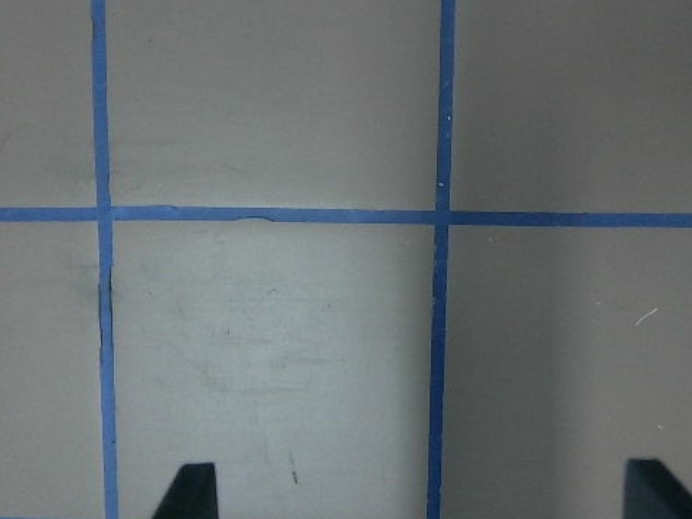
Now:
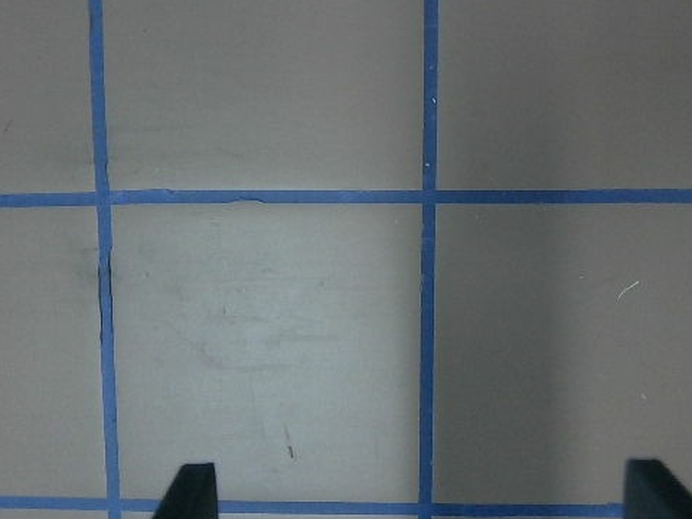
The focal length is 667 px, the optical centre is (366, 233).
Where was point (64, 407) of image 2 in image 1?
[61, 427]
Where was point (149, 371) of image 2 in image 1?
[149, 392]
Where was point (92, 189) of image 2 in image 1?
[93, 204]
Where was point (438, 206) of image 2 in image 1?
[451, 228]
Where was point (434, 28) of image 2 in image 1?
[450, 42]
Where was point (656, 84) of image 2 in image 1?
[680, 104]
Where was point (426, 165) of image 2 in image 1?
[439, 184]
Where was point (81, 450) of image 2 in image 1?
[79, 472]
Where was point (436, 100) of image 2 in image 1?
[451, 117]
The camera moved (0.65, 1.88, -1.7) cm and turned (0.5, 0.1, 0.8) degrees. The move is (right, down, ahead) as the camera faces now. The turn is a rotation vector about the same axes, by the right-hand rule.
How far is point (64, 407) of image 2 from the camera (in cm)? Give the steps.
Match in image 1: (61, 427)
Lens distortion: small
Corrected for the turn = (61, 427) rotated by (-0.5, -0.1, -0.8) degrees = (62, 438)
Disparity in y = 438 - 407 = 31 px
Pixels from centre = 438 - 233 = 205 px
Depth = (focal length * move down - pixels from centre * move ahead) / disparity = (667 * 1.88 - 205 * (-1.7)) / 31 = (1253.96 - (-348.5)) / 31 = 1602.46 / 31 = 51.7 cm
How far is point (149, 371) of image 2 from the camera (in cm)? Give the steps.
Match in image 1: (149, 392)
Lens distortion: small
Corrected for the turn = (149, 392) rotated by (-0.5, -0.1, -0.8) degrees = (150, 401)
Disparity in y = 401 - 371 = 30 px
Pixels from centre = 401 - 233 = 168 px
Depth = (focal length * move down - pixels from centre * move ahead) / disparity = (667 * 1.88 - 168 * (-1.7)) / 30 = (1253.96 - (-285.6)) / 30 = 1539.56 / 30 = 51.3 cm
